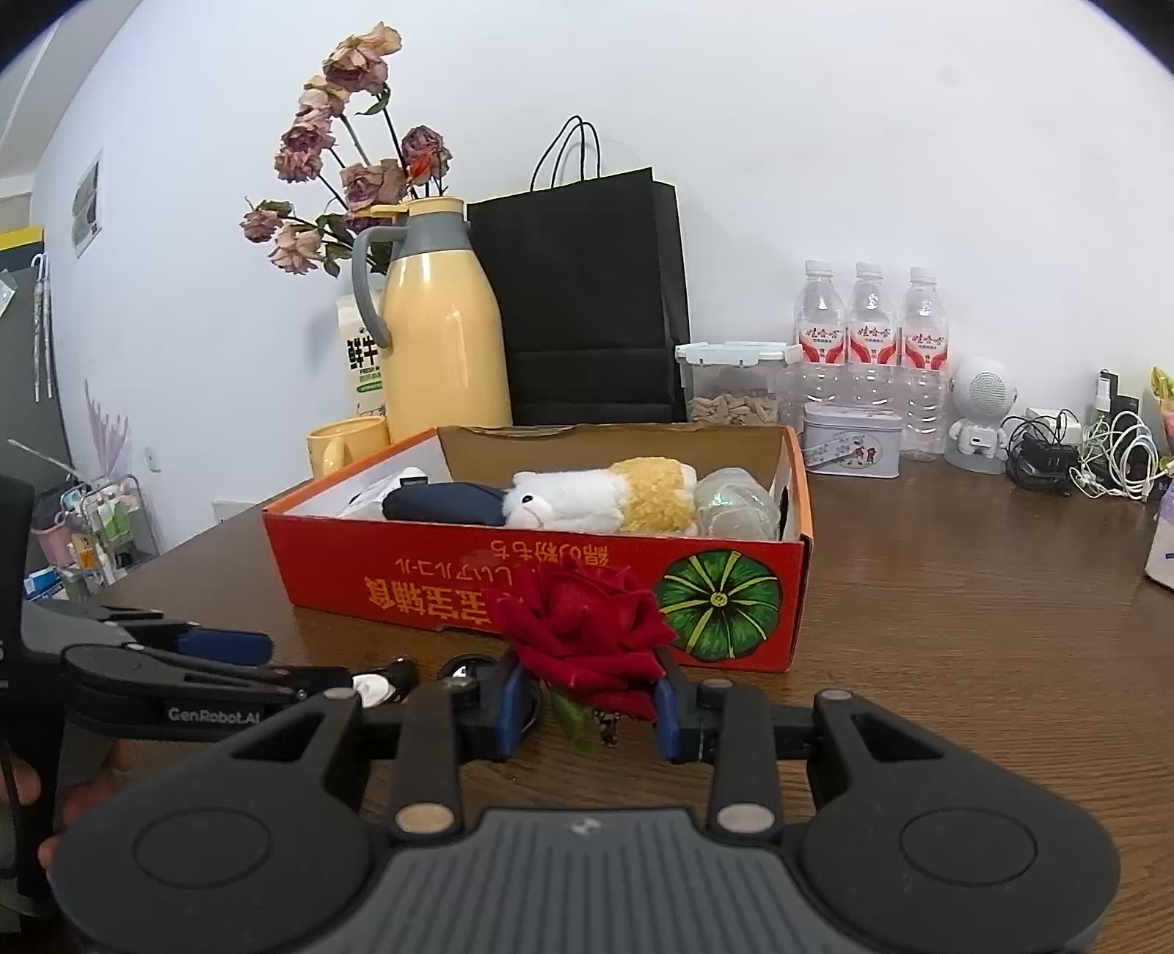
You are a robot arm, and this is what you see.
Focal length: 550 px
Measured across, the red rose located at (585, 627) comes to 4 centimetres.
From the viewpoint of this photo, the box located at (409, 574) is 29 centimetres away.
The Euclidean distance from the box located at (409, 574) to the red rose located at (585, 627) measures 19 centimetres.
